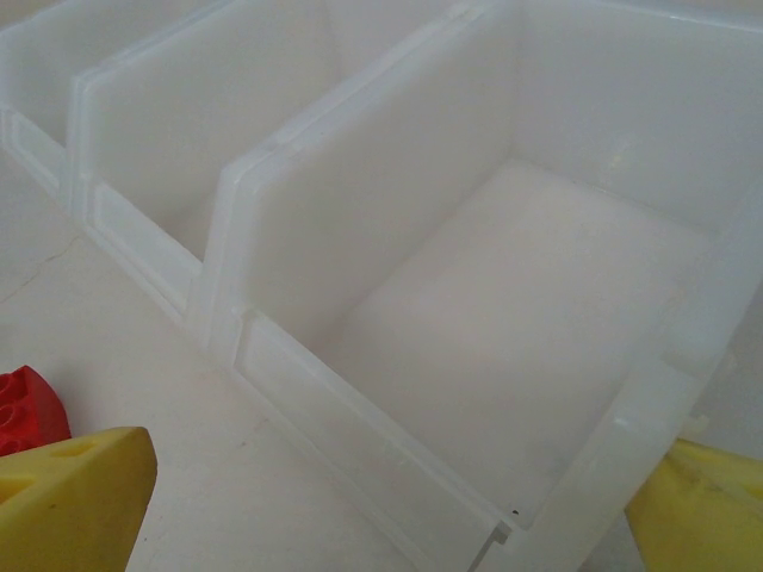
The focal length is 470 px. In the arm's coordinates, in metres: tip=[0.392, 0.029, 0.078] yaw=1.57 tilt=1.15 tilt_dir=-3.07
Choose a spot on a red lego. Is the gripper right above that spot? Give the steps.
Red lego: at (32, 416)
Going straight down, the gripper lands at: (398, 480)
Gap right in the picture ≈ -0.137 m
Gap up in the picture ≈ 0.035 m
Picture right, in the arm's axes = (cos(yaw), sin(yaw)) = (cos(1.57), sin(1.57)) = (0.001, 1.000)
Picture up, in the arm's axes = (-sin(yaw), cos(yaw)) = (-1.000, 0.001)
Move = gap right · picture right + gap up · picture up = -0.137 · (0.001, 1.000) + 0.035 · (-1.000, 0.001) = (-0.035, -0.137) m
Goal = tip + move = (0.392, 0.029) + (-0.035, -0.137) = (0.357, -0.108) m
Length of the move = √((-0.035)² + (-0.137)²) = 0.141 m
Lined up (within 0.02 m)? 0.141 ≥ 0.02, so no
